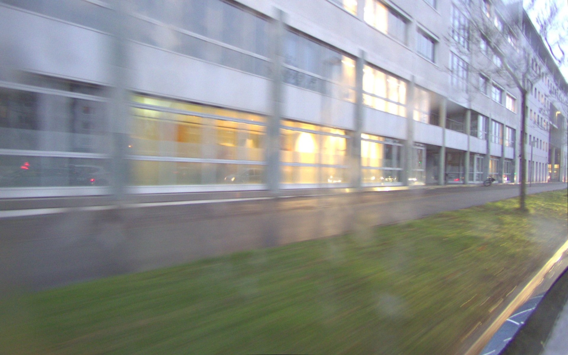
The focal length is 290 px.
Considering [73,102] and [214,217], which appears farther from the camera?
[73,102]

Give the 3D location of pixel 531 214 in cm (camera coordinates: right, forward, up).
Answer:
(788, 923, -122)

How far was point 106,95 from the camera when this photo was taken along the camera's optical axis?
779 cm

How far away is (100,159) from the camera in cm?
780

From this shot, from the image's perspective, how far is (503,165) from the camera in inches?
1260

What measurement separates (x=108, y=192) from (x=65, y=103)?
7.89 feet

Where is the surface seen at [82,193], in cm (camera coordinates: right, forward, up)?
(-504, 750, -47)

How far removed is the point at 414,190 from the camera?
16077mm

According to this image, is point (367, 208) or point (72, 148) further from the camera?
point (367, 208)

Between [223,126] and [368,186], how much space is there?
8.31 m

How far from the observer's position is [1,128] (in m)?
6.59

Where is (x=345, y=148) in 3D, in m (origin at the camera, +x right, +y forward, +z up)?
(3.33, 14.99, 1.26)

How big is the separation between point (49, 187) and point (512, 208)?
13515mm

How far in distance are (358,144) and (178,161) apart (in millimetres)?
8916

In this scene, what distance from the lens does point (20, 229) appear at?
5.20m

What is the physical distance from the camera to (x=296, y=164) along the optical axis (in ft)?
40.6

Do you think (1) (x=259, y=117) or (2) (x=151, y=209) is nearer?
(2) (x=151, y=209)

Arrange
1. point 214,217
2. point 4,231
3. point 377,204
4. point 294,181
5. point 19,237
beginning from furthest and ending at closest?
point 294,181
point 377,204
point 214,217
point 4,231
point 19,237

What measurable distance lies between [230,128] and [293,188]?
19.8ft

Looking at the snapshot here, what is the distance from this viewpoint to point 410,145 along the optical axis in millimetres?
18770

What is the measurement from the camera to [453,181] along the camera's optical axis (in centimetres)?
2729

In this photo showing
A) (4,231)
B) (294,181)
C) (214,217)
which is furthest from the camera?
(294,181)

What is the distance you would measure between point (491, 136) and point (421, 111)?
14651mm
